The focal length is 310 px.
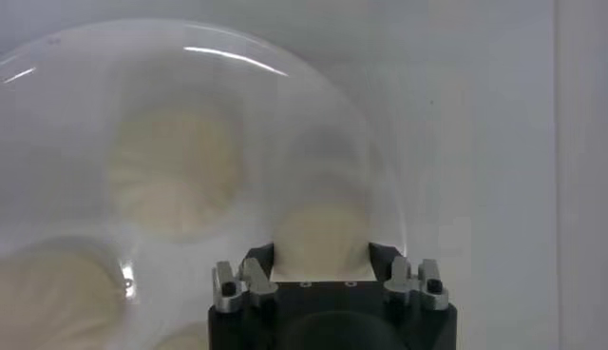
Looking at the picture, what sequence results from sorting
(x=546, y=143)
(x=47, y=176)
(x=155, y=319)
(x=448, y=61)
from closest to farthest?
1. (x=47, y=176)
2. (x=155, y=319)
3. (x=448, y=61)
4. (x=546, y=143)

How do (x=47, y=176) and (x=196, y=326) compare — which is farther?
(x=196, y=326)

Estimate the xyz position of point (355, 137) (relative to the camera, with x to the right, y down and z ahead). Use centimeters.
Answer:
(3.5, -3.1, 22.5)

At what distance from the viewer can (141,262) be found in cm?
20.7

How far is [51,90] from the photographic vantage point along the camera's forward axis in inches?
6.96

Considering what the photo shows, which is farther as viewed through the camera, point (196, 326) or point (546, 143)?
point (546, 143)

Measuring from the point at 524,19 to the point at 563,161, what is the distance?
0.143 meters

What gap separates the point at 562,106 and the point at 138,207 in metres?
0.389

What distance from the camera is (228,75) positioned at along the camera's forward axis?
20.4 cm

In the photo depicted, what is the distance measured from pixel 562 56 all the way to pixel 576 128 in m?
0.072

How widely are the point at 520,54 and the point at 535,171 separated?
0.112m

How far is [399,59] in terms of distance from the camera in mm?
257

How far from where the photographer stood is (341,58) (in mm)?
244

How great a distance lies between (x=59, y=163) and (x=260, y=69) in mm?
137

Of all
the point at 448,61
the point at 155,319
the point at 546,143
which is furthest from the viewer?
the point at 546,143

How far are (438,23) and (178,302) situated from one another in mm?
302

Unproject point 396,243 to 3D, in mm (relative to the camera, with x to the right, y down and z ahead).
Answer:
(71, 49, 246)

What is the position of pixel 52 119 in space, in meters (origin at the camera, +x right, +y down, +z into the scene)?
(-0.149, -0.036, 0.182)

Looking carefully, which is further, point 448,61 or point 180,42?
point 448,61

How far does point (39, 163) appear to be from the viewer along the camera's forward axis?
0.185 meters

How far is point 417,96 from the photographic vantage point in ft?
0.864

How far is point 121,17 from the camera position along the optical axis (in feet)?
0.661

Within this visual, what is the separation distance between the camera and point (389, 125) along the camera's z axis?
257mm
